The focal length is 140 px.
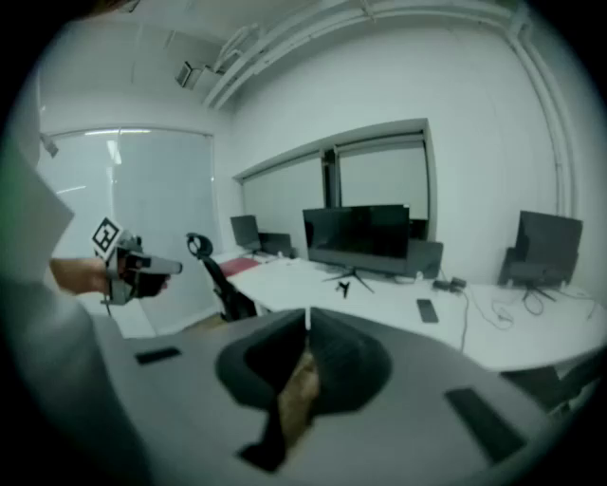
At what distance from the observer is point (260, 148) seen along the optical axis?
4.597 ft

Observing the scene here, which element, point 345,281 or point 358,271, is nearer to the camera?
point 345,281

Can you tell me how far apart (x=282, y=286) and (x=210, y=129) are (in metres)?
2.267

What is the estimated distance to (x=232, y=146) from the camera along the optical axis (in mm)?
1737

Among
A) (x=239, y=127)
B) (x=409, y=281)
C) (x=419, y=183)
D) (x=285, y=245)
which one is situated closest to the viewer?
(x=409, y=281)

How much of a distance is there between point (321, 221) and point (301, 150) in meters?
0.809

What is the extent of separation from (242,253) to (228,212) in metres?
0.685

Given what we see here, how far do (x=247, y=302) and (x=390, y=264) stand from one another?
1001 millimetres

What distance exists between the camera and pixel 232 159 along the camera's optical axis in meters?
1.769

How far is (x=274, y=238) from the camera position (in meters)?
1.440

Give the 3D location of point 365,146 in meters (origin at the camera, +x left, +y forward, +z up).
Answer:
(-0.472, 0.985, 0.760)

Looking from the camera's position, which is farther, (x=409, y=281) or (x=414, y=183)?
(x=414, y=183)

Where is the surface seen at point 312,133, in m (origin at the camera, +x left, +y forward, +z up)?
(-0.043, 1.021, 0.890)

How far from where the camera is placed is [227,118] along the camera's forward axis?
1.593 meters

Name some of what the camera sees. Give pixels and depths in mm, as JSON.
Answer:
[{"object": "clip", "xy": [344, 289], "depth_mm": 783}]

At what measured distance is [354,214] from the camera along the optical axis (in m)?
0.729

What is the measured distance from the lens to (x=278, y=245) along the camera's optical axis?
4.694 feet

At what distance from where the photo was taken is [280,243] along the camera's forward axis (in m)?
1.406
